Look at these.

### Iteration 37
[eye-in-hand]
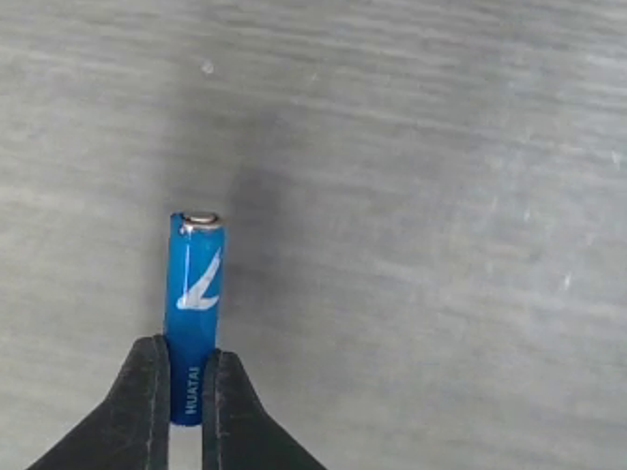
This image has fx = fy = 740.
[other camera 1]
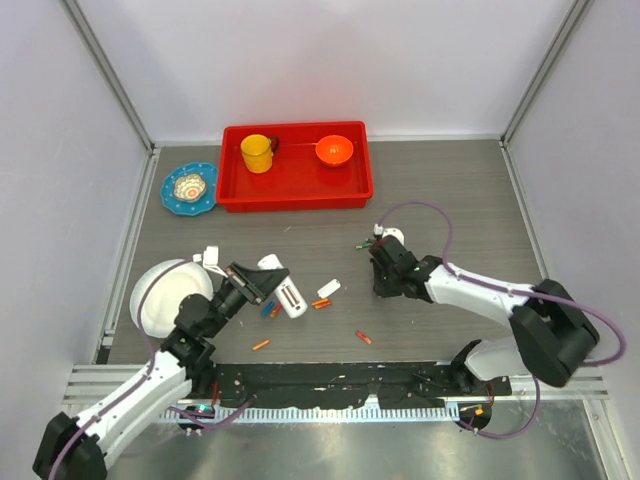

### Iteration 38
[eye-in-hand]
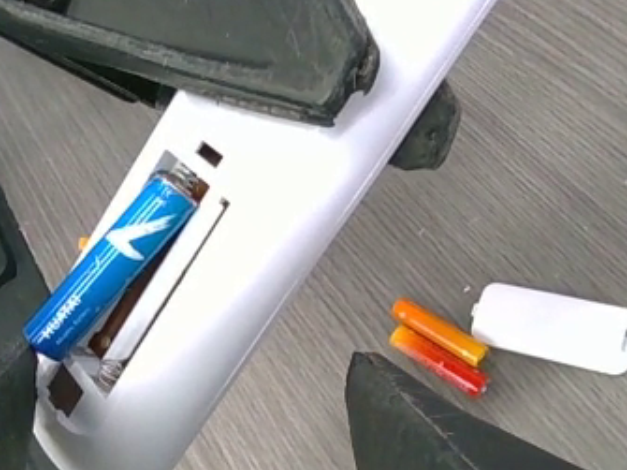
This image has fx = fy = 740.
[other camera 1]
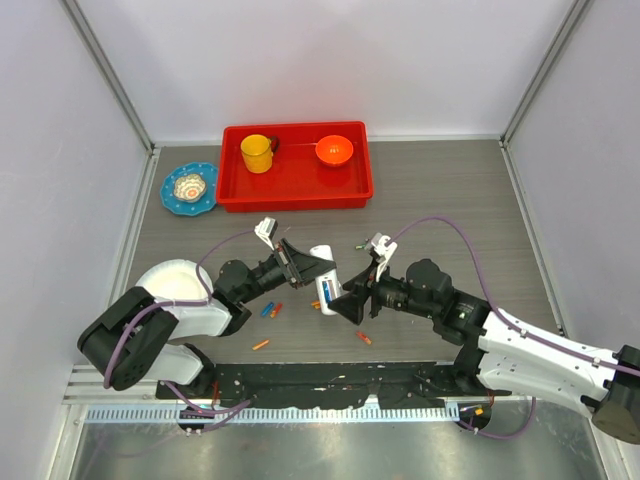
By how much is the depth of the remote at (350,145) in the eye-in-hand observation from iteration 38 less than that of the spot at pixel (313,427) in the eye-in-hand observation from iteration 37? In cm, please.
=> 4.5 cm.
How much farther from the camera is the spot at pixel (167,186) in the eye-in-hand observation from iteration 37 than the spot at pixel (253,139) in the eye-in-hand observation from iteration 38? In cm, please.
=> 2.3 cm.
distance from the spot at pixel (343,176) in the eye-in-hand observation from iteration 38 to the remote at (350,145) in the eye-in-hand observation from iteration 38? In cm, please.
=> 0.5 cm.
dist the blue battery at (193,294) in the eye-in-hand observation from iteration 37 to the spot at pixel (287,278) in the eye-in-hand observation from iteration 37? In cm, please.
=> 3.1 cm.
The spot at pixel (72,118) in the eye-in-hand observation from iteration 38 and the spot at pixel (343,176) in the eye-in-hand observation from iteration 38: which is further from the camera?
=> The spot at pixel (72,118) in the eye-in-hand observation from iteration 38.
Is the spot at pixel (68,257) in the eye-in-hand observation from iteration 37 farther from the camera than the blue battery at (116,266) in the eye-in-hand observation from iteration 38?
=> Yes.
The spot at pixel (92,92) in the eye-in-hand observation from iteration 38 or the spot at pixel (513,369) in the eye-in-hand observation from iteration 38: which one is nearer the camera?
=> The spot at pixel (513,369) in the eye-in-hand observation from iteration 38.
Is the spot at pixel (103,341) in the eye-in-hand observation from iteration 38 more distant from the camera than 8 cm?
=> Yes.
